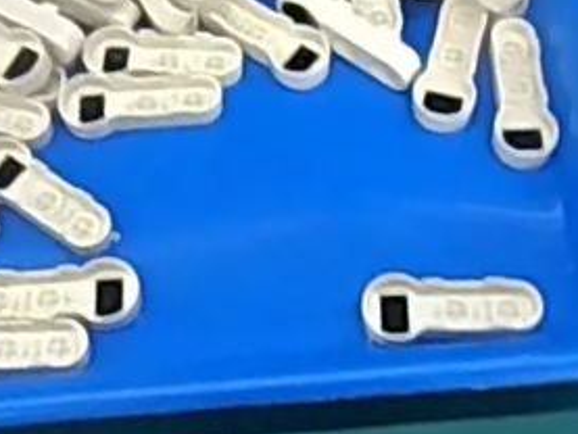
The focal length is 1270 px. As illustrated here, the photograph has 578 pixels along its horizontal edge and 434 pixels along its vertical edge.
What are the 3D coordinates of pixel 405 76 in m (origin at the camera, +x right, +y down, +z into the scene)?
(0.037, -0.045, 0.399)

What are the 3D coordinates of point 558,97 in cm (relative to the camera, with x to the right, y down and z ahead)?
(8.5, -3.8, 39.7)

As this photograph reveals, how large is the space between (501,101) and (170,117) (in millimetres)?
105

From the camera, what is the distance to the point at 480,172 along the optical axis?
1.299 feet

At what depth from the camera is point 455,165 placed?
39.8 centimetres

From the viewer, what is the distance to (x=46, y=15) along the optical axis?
15.65 inches

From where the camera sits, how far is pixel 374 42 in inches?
15.81

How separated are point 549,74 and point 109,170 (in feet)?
0.468

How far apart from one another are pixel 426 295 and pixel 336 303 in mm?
27

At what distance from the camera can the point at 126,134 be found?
0.402 metres

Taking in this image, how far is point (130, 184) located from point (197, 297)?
1.71 inches

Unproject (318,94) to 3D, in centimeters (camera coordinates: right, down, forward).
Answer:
(0.9, -4.0, 40.8)

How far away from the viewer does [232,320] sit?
37.8 centimetres

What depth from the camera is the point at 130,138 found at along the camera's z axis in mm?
402

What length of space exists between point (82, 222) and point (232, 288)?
0.165 ft

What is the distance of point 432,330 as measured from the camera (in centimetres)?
37.2

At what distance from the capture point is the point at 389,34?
40.4cm

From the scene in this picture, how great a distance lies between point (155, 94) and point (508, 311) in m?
0.130
